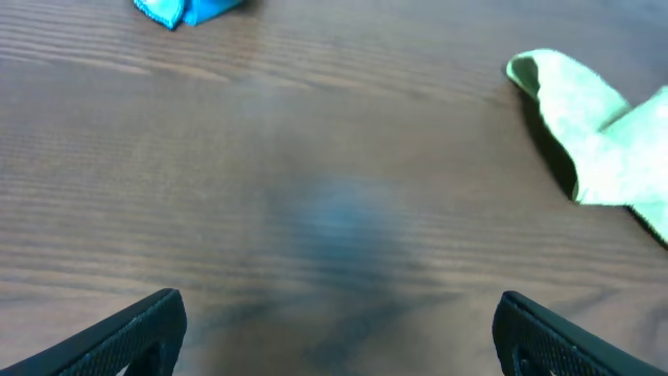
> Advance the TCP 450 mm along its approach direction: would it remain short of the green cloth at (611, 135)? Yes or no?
No
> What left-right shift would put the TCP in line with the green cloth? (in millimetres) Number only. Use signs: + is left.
-240
